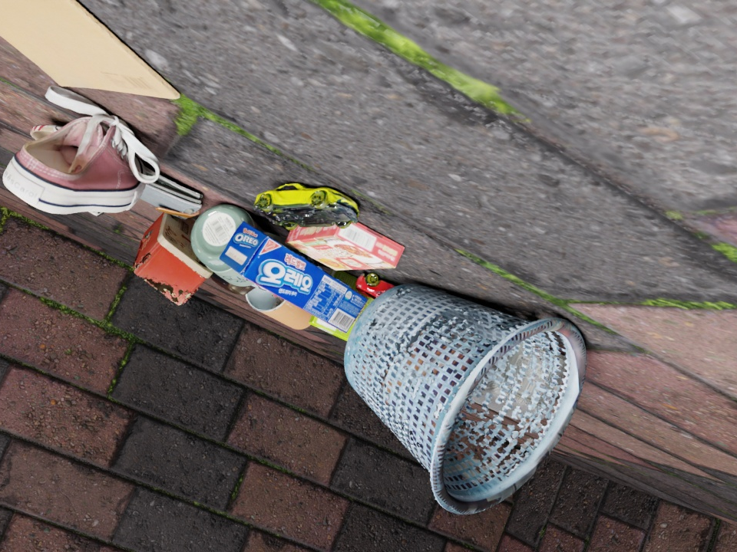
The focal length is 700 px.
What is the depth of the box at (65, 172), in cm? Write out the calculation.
Opposite edges: (69, 122), (69, 214)
Physical size ≈ 11.3 cm
Size in pixels = 214 − 122 = 92 px
Depth = focal length × physical size / size in pixels = 700 × 11.3 / 92 = 86.0 cm
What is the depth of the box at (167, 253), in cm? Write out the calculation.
Opposite edges: (144, 233), (202, 284)
Physical size ≈ 10.6 cm
Size in pixels = √((202 − 144)² + (284 − 233)²) = 77 px
Depth = focal length × physical size / size in pixels = 700 × 10.6 / 77 = 96.4 cm
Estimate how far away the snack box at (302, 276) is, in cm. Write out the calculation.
Opposite edges: (228, 242), (356, 319)
Physical size ≈ 18.2 cm
Size in pixels = √((356 − 228)² + (319 − 242)²) = 149 px
Depth = focal length × physical size / size in pixels = 700 × 18.2 / 149 = 85.5 cm
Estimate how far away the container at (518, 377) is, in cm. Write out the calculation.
Opposite edges: (475, 389), (564, 388)
Physical size ≈ 11.6 cm
Size in pixels = √((564 − 475)² + (389 − 388)²) = 89 px
Depth = focal length × physical size / size in pixels = 700 × 11.6 / 89 = 91.2 cm
